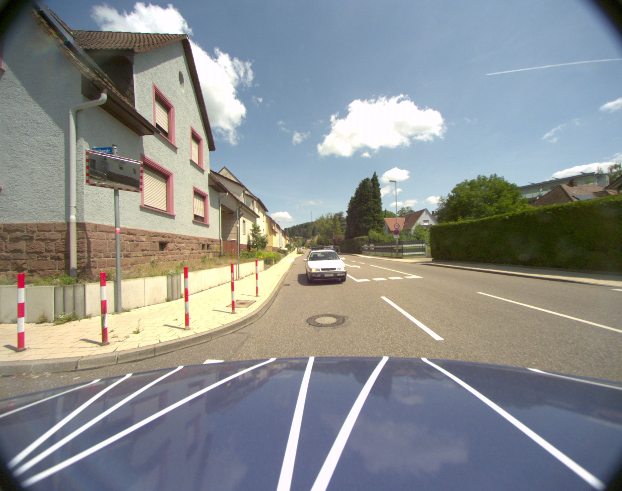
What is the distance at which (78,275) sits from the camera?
5053 mm

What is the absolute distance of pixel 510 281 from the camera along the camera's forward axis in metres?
8.45

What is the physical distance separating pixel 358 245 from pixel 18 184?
35029mm

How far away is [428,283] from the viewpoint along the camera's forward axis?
27.9ft

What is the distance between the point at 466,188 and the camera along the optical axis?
170 feet

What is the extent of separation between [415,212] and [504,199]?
53.9 ft

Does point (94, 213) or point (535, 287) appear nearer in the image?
point (94, 213)

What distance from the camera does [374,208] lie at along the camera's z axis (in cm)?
3853

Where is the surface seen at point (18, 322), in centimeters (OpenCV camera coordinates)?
(-559, 142, 416)

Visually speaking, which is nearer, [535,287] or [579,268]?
[535,287]

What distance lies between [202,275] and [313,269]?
13.4ft

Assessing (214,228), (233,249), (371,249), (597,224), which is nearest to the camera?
(597,224)

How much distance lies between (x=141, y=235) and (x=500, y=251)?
15792 millimetres

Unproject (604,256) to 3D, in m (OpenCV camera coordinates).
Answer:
(10.35, 0.30, 7.74)

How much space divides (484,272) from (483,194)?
1863 inches

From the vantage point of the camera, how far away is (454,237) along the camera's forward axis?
14446 mm

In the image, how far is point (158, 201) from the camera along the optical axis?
8314mm

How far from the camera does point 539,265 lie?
9529 mm

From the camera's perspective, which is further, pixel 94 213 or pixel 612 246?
pixel 612 246

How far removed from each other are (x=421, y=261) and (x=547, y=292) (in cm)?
1232

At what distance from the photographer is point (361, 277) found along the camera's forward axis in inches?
431

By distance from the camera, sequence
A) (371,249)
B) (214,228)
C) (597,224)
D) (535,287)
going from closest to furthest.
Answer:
1. (535,287)
2. (597,224)
3. (214,228)
4. (371,249)

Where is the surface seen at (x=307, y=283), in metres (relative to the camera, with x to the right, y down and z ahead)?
(-0.22, 1.54, 9.62)
